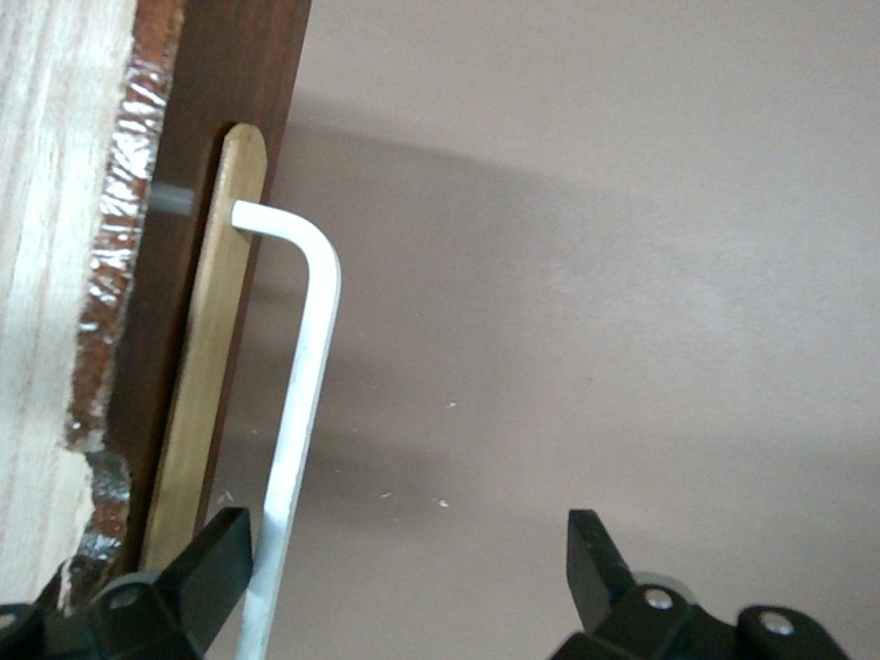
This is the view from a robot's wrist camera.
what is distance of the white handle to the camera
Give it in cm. roughly 14.4 cm
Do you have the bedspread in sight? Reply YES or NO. NO
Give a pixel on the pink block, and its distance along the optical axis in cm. not in view
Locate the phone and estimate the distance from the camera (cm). no phone in this image
